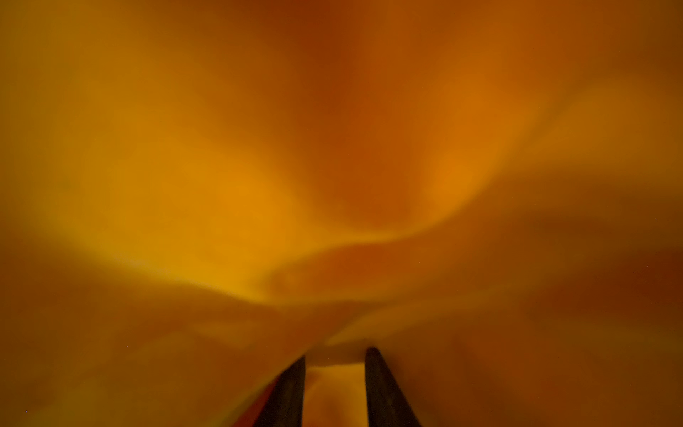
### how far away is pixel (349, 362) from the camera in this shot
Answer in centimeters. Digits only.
9.2

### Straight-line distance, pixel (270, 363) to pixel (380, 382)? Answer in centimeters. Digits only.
3.7

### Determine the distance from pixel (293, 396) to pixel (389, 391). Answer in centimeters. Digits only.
2.8

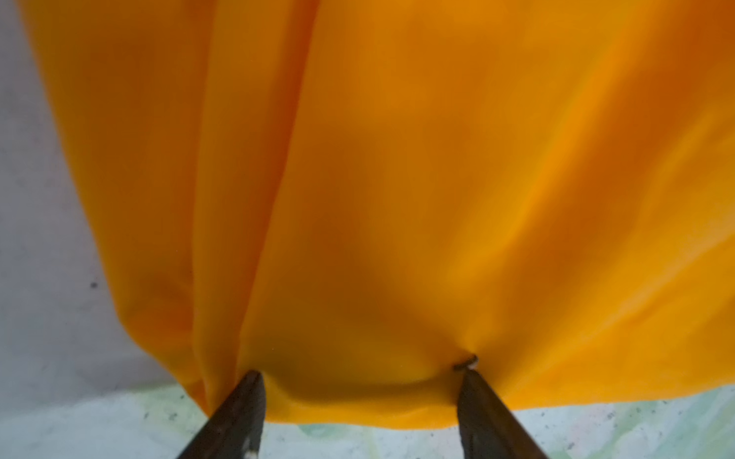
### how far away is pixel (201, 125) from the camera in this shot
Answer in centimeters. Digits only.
7.1

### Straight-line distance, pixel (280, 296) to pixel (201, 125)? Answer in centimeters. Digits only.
4.4

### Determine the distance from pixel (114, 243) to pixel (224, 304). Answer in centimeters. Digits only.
2.8

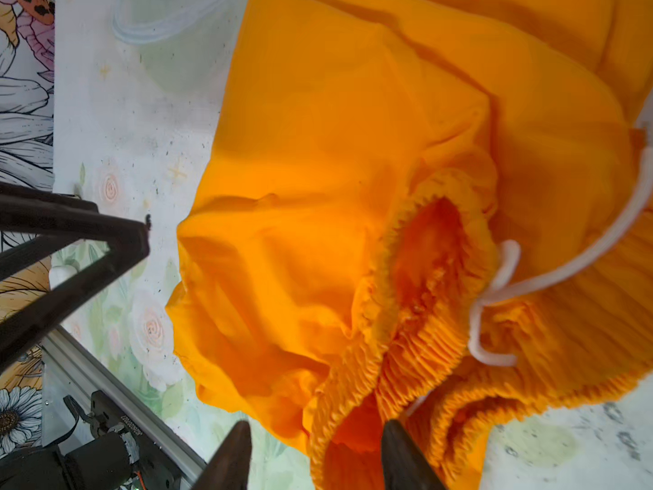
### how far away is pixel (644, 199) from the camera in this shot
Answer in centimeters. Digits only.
10.7

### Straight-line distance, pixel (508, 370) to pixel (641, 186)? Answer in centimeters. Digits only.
7.6

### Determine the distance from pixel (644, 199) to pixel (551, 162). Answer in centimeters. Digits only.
3.0

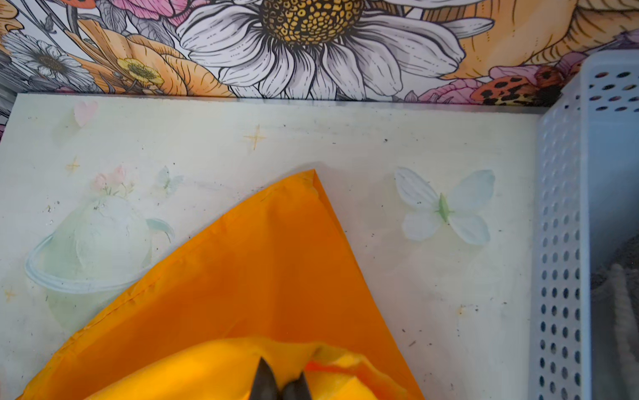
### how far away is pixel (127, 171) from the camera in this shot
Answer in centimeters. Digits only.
40.9

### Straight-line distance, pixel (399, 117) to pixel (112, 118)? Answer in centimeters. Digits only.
45.3

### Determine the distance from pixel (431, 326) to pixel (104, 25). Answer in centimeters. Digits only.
50.1

